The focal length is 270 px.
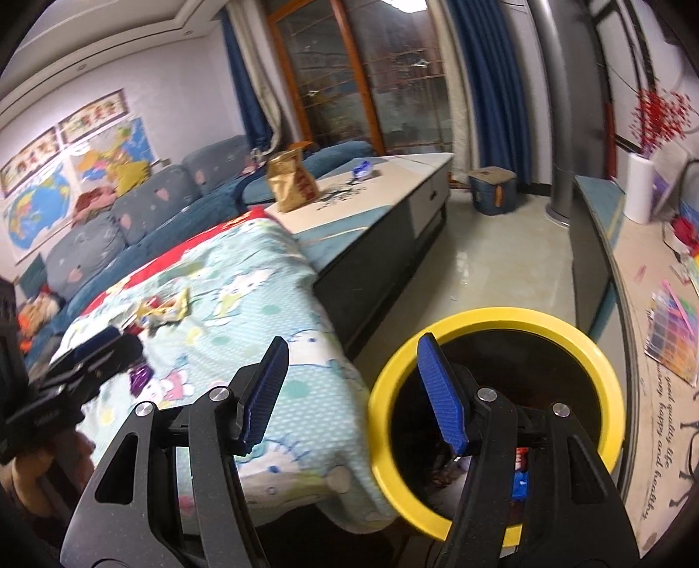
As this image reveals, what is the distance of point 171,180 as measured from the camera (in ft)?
7.278

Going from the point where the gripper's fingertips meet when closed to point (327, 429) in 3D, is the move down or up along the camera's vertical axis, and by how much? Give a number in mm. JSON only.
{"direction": "down", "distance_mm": 81}

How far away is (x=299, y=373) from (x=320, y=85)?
2.799 metres

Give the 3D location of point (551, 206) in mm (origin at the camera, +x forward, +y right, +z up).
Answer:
(1306, 1275, 453)

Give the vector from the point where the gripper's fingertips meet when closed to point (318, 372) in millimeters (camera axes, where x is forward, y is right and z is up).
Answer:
(103, -29, -49)

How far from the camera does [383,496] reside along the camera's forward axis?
17.0cm

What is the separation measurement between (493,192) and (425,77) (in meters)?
1.201

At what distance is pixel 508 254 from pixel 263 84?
268.8 centimetres

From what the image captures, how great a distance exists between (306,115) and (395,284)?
7.696ft

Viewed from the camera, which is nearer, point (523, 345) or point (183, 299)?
point (523, 345)

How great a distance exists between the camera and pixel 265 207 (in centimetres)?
191.5

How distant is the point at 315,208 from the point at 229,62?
2.546 metres

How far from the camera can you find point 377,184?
1.105m

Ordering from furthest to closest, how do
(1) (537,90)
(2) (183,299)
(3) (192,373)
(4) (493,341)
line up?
(1) (537,90)
(2) (183,299)
(4) (493,341)
(3) (192,373)

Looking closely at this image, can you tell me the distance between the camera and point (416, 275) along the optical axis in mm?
1214

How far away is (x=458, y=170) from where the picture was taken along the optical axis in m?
1.726

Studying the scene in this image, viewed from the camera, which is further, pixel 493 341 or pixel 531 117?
pixel 531 117

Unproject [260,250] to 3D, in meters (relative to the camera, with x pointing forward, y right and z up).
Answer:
(0.438, -0.151, 0.048)

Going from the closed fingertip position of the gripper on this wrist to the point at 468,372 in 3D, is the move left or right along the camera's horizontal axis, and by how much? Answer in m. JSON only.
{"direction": "right", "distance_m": 0.042}

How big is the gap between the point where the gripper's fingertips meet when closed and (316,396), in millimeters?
106

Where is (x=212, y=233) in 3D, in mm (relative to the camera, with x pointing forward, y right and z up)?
(659, -371, 120)

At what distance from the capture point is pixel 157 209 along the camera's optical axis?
6.868ft

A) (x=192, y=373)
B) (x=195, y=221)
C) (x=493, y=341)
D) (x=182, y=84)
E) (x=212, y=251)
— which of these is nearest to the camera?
(x=192, y=373)

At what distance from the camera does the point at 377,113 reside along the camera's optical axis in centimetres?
213.7

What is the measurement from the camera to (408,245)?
1.087 metres

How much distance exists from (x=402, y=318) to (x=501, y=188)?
104.5 centimetres
